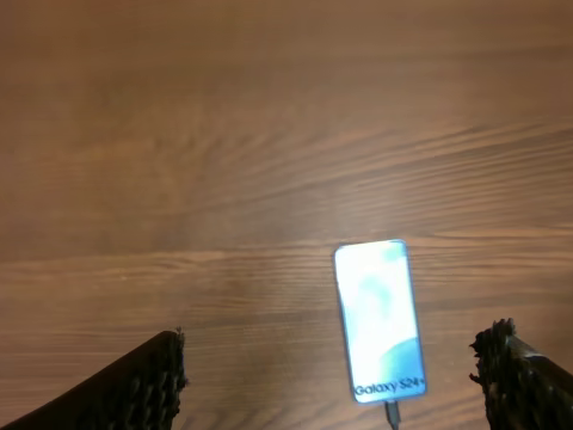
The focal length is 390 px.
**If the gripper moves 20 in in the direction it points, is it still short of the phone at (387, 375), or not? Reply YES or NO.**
NO.

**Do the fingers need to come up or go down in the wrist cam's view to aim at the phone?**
Down.

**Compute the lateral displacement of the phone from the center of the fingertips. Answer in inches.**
2.6 in to the right.

